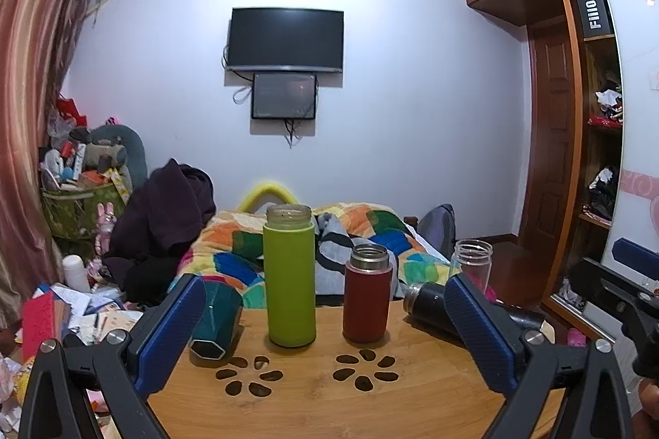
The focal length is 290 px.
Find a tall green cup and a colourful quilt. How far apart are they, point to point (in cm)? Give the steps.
Tall green cup: at (288, 228), depth ≈ 31.7 cm
Colourful quilt: at (228, 250), depth ≈ 83.9 cm
Gap in the image plane ≈ 29.1 cm
Depth gap = 83.9 − 31.7 = 52.2 cm
Straight-line distance = √(gap in the image plane² + depth gap²) = √(29.1² + 52.2²) = 59.8 cm
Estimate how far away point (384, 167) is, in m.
1.980
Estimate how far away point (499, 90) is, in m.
2.009
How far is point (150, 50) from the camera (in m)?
1.529
